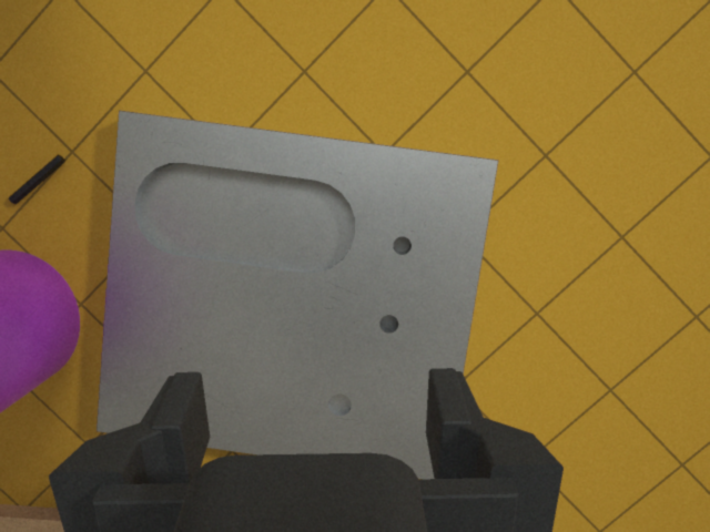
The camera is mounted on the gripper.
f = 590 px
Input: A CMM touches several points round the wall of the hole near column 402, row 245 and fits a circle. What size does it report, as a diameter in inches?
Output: 0.4
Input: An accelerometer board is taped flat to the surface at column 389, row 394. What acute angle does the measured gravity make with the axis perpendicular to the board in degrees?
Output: 0
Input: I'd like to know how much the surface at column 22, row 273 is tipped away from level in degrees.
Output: 87
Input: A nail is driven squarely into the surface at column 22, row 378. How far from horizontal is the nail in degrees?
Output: 4
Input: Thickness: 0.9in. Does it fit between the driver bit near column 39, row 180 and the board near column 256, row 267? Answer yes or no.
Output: yes
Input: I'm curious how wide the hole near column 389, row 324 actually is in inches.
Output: 0.4
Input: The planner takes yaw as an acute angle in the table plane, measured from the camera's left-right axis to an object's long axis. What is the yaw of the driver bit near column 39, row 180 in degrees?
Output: 38
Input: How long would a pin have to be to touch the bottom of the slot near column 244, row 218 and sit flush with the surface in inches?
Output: 0.3
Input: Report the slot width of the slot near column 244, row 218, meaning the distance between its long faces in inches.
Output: 1.9
